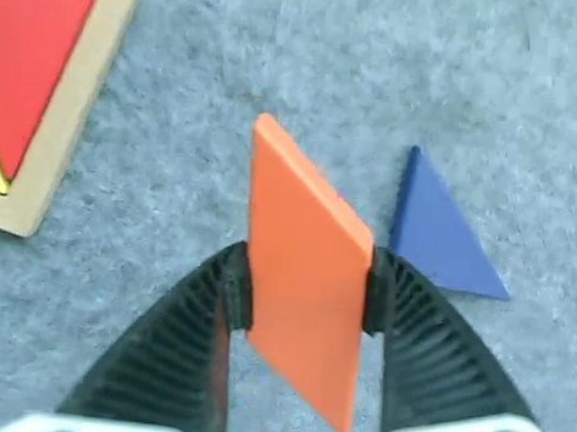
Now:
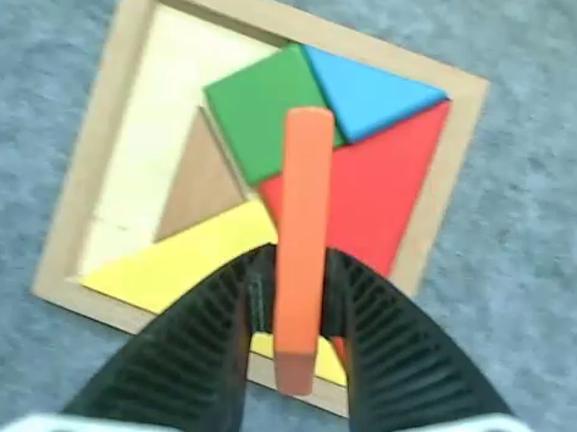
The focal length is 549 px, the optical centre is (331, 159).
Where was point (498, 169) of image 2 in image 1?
out of view
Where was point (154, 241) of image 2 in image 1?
out of view
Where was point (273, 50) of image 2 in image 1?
out of view
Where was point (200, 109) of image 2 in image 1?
out of view
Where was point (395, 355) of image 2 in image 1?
on the gripper
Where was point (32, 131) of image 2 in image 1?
out of view
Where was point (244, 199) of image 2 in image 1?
out of view
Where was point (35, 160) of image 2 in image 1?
out of view
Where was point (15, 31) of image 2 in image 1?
out of view
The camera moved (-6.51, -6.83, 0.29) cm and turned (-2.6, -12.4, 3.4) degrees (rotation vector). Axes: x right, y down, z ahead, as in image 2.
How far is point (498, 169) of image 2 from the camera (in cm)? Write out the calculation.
Same point in image 1: out of view, so can't triangulate
Depth by eye ≈ 18.4 cm
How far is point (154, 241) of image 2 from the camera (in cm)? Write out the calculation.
Same point in image 1: out of view, so can't triangulate
Depth by eye ≈ 18.2 cm
